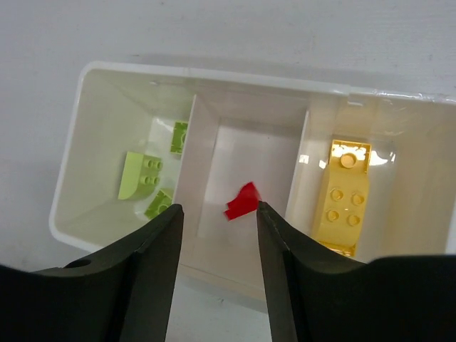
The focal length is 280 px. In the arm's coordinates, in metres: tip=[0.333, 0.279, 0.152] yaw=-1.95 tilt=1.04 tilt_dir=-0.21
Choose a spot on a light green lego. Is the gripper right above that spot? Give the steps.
Light green lego: at (140, 181)
Going straight down, the gripper lands at: (262, 210)
Gap right in the image ≈ -0.109 m
Gap up in the image ≈ 0.029 m
Image right, in the arm's axes = (cos(yaw), sin(yaw)) = (cos(-1.95), sin(-1.95)) = (-0.370, -0.929)
Image up, in the arm's axes = (-sin(yaw), cos(yaw)) = (0.929, -0.370)
Move = gap right * image right + gap up * image up = -0.109 * (-0.370, -0.929) + 0.029 * (0.929, -0.370) = (0.067, 0.091) m
New position = tip + move = (0.333, 0.279) + (0.067, 0.091) = (0.400, 0.370) m
Distance to move = sqrt(0.067^2 + 0.091^2) = 0.113 m
Lined up (within 0.02 m)? 0.113 >= 0.02, so no
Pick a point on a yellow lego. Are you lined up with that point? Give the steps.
Yellow lego: at (344, 192)
Going straight down, the gripper lands at: (262, 210)
Gap right in the image ≈ 0.071 m
Gap up in the image ≈ 0.012 m
Image right, in the arm's axes = (cos(yaw), sin(yaw)) = (cos(-1.95), sin(-1.95)) = (-0.370, -0.929)
Image up, in the arm's axes = (-sin(yaw), cos(yaw)) = (0.929, -0.370)
Move = gap right * image right + gap up * image up = 0.071 * (-0.370, -0.929) + 0.012 * (0.929, -0.370) = (-0.015, -0.070) m
New position = tip + move = (0.333, 0.279) + (-0.015, -0.070) = (0.318, 0.209) m
Distance to move = sqrt((-0.015)^2 + (-0.070)^2) = 0.072 m
Lined up (within 0.02 m)? 0.072 >= 0.02, so no
